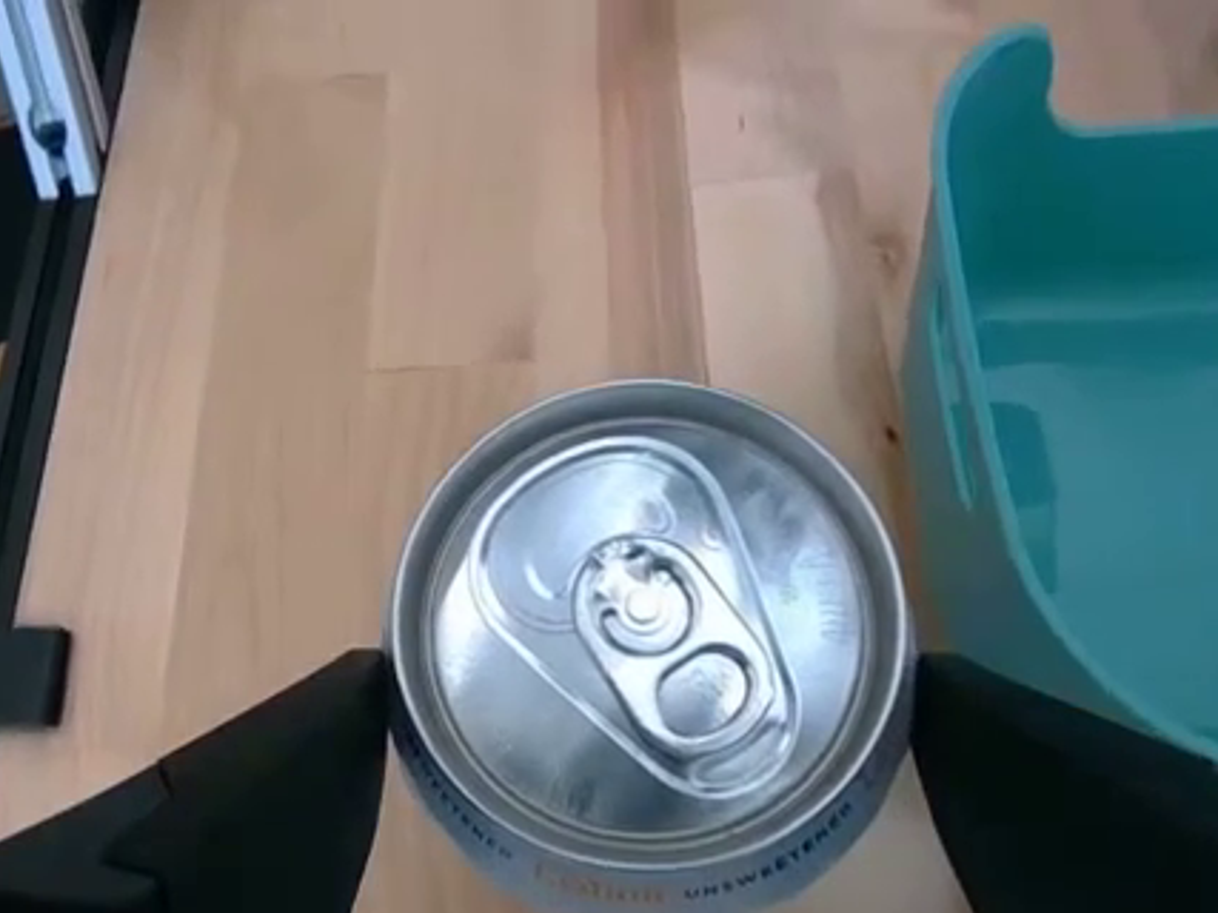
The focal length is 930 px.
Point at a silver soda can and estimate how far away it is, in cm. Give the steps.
Pixel: (648, 643)
Edge pixels: (395, 657), (911, 657)
Size in pixels = 911 - 395 = 516 px
True size ≈ 5.6 cm
Distance from the camera = focal length × true size / size in pixels = 930 × 5.6 / 516 = 10.1 cm
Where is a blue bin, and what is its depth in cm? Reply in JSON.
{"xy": [1193, 352], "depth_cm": 23.1}
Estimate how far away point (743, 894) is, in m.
0.097
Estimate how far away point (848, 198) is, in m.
0.263
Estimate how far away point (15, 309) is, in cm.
27.8
